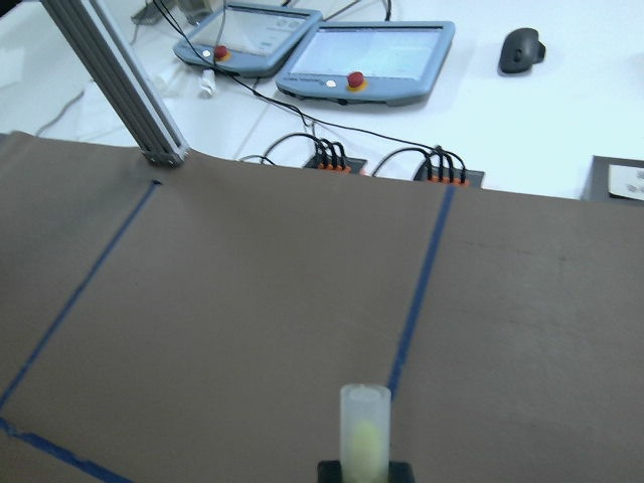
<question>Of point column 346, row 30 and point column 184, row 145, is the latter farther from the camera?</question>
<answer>No.</answer>
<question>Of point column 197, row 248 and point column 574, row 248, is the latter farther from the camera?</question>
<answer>No.</answer>
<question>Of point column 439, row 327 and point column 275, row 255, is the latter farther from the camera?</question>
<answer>Yes.</answer>
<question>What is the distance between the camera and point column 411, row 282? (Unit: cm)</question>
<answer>51.6</answer>
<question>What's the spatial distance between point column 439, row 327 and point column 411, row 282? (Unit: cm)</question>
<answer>6.7</answer>
